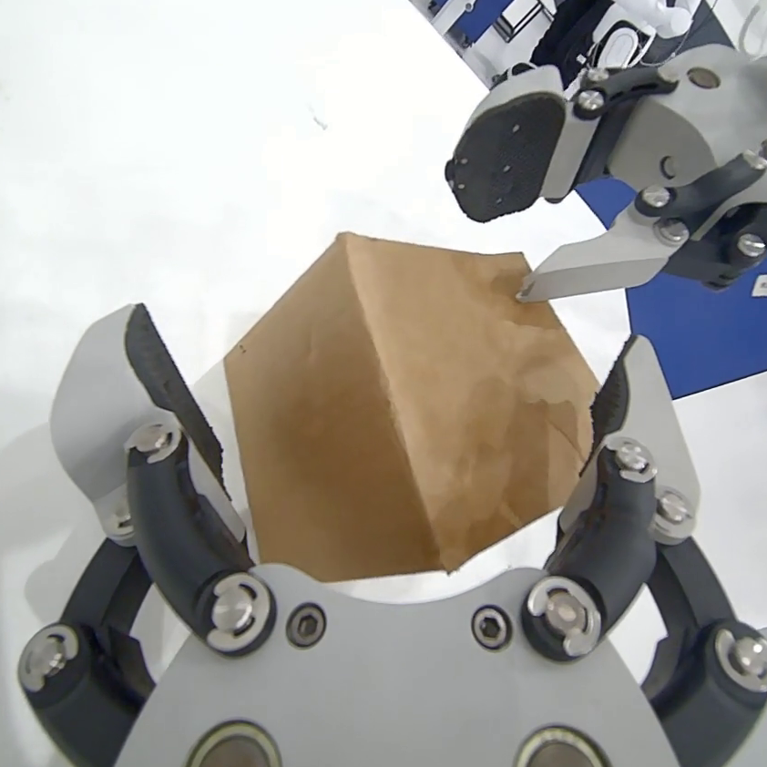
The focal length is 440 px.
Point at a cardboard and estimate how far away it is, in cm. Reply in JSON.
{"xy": [414, 413], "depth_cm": 9.7}
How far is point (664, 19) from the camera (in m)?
1.699
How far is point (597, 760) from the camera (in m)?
0.046
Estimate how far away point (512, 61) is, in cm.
314.9
